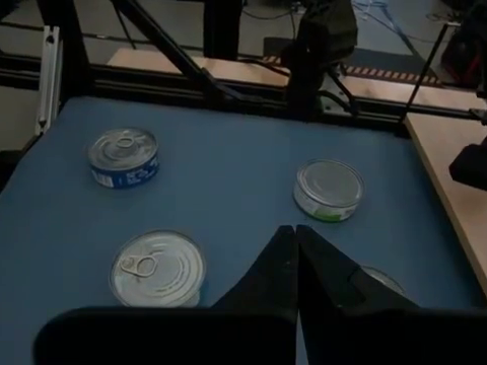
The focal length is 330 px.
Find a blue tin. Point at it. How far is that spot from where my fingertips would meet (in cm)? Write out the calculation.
Where the fingertips would meet: pixel (292, 241), depth ≈ 10.9 cm
Blue tin: pixel (123, 152), depth ≈ 40.2 cm
Forward = object depth - fingertip depth = 40.2 - 10.9 = 29.3 cm
Right of the fingertips ≈ -17.9 cm
Down from the fingertips ≈ -5.9 cm
Distance = √(forward² + right² + down²) = √(29.3² + (-17.9)² + (-5.9)²) = 34.8 cm
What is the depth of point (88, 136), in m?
0.461
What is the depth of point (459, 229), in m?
0.366
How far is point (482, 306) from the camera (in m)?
0.346
